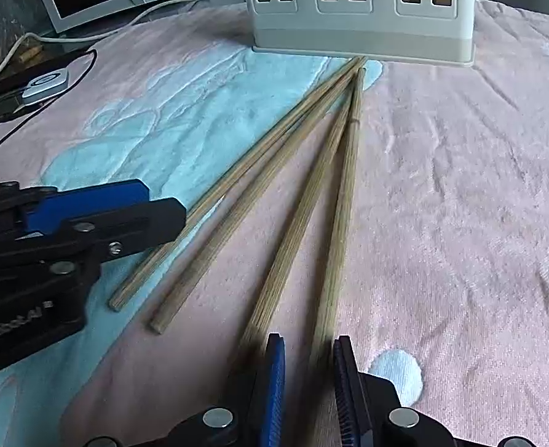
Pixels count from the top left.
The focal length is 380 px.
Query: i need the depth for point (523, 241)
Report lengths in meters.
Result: 0.135
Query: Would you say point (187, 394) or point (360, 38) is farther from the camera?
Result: point (360, 38)
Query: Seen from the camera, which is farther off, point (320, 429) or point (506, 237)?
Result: point (506, 237)
